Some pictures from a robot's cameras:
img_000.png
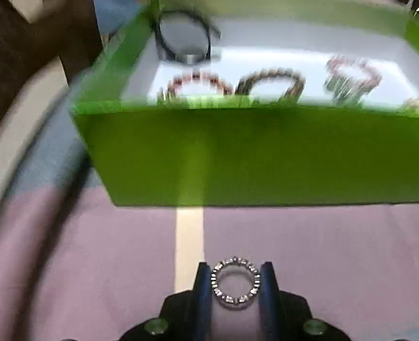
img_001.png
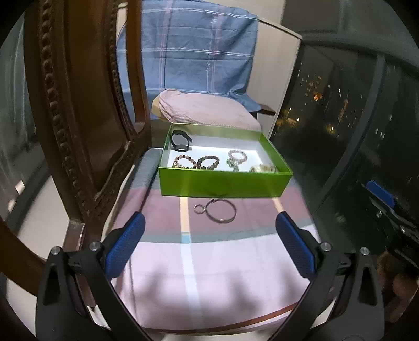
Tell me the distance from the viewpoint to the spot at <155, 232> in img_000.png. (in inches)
6.2 inches

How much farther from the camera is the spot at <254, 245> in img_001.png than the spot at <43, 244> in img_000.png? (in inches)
4.5 inches

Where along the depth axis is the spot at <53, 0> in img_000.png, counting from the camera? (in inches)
7.1 inches

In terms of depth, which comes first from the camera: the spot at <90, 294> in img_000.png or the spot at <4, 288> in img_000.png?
The spot at <4, 288> in img_000.png

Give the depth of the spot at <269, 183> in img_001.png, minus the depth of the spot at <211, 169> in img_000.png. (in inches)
6.9 inches

